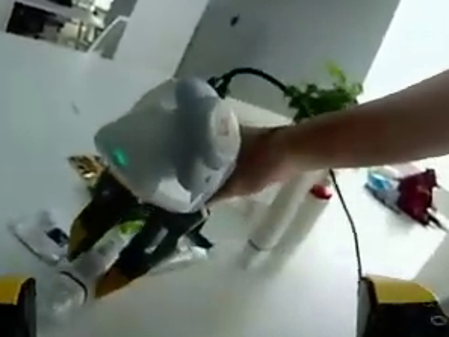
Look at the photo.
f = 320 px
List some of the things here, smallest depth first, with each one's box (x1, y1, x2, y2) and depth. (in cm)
- white bottle: [248, 172, 322, 252], 37.4 cm
- white bottle: [278, 178, 333, 251], 38.0 cm
- green potted plant: [286, 62, 363, 121], 114.4 cm

